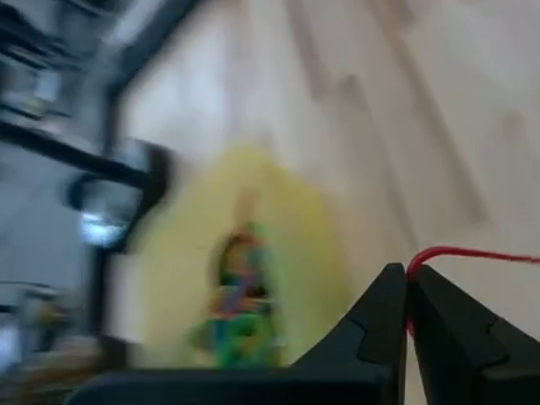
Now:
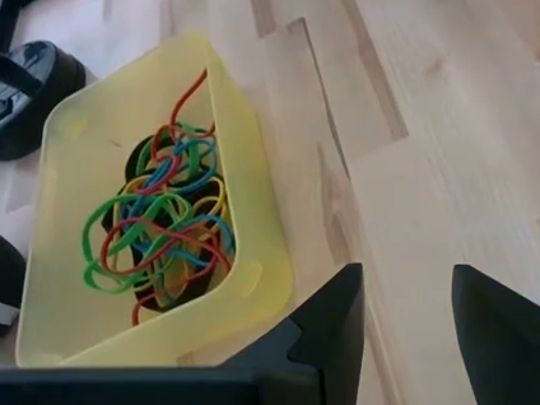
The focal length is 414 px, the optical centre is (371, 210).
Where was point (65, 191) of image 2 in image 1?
[162, 314]
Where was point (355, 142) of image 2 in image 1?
[428, 227]
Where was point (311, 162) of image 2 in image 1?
[383, 254]
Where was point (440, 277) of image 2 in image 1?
out of view
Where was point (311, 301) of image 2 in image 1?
on the gripper
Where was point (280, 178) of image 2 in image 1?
[355, 274]
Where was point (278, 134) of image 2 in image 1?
[346, 220]
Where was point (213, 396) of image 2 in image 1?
on the gripper
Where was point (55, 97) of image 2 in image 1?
[151, 193]
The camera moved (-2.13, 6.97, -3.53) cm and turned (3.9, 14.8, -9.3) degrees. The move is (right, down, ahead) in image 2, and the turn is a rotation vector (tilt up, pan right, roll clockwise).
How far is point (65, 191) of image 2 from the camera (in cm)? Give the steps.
Same point in image 1: (162, 314)
Lens distortion: small
Without the rotation = (162, 314) rotated by (-3.9, -14.8, 9.3) degrees = (-24, 316)
Parallax in y = 316 - 191 = 125 px
Pixels from centre = 316 - 210 = 106 px
Depth = (focal length * move down - pixels from centre * move ahead) / parallax = (414 * 6.97 - 106 * (-3.53)) / 125 = (2885.58 - (-374.18)) / 125 = 3259.76 / 125 = 26.1 cm
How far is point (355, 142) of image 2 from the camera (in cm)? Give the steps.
Same point in image 1: (428, 227)
Lens distortion: small
Without the rotation = (428, 227) rotated by (-3.9, -14.8, 9.3) degrees = (315, 256)
Parallax in y = 256 - 142 = 114 px
Pixels from centre = 256 - 210 = 46 px
Depth = (focal length * move down - pixels from centre * move ahead) / parallax = (414 * 6.97 - 46 * (-3.53)) / 114 = (2885.58 - (-162.38)) / 114 = 3047.96 / 114 = 26.7 cm
